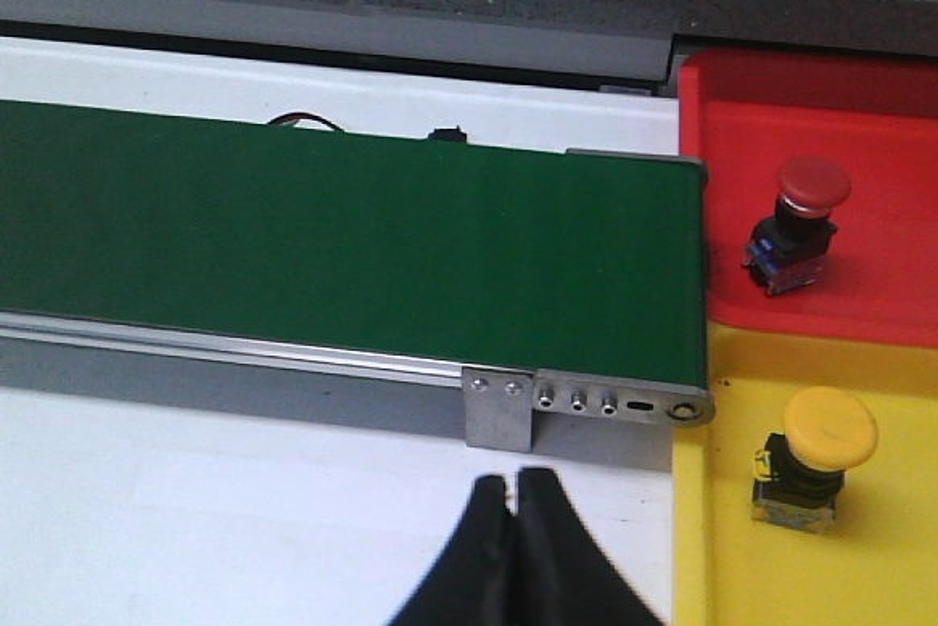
Along the gripper's pointing direction, how far is the fingertip plane from the red button at x=813, y=182? Say it as you would aloud.
Thirty-two centimetres
Need the left-right offset of the red button at x=813, y=182 wrt the fingertips. Say it as you would aloud.
Right by fifteen centimetres
left/right distance from the fingertips to the yellow button at x=827, y=425
Say it as you would aloud.
Right by thirteen centimetres
I need to line up with the red tray at x=927, y=267. How far sideways? Say it as you would aloud.
Right by twenty-four centimetres
How far does the yellow tray at x=892, y=617 lie from the point of view of this shot? Say it as you would aloud.
Thirty-five centimetres
